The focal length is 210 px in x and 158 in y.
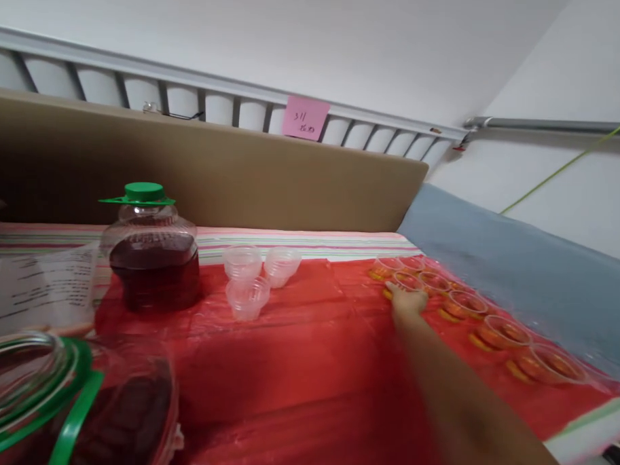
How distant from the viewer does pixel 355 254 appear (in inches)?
26.27

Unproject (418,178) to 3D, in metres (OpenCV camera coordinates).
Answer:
(0.395, -0.264, 0.828)

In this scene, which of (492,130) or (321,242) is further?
(492,130)

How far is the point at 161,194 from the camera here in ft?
0.84

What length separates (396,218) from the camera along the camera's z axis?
0.92 m

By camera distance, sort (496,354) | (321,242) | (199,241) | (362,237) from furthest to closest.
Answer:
(362,237) → (321,242) → (199,241) → (496,354)

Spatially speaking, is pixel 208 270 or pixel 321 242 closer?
pixel 208 270

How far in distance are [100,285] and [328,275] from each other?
46.6cm

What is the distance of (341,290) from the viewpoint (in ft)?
1.68

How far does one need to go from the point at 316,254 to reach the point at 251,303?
294 millimetres

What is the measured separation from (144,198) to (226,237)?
38.4 cm

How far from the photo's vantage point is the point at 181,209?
70.5 cm

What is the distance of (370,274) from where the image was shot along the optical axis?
1.937 feet

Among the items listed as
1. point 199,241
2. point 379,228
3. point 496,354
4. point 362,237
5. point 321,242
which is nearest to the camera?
point 496,354

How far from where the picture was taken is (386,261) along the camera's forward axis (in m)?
0.58

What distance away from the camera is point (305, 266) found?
21.41 inches

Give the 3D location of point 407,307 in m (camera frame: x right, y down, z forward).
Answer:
(0.177, 0.183, 0.415)

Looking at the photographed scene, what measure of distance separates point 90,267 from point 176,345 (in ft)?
0.80

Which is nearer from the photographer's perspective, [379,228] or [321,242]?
[321,242]

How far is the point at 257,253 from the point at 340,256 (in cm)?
31.0

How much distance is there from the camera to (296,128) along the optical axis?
2.307 ft

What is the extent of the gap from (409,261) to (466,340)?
0.24 m

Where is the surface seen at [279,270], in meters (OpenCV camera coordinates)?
(-0.064, 0.103, 0.436)
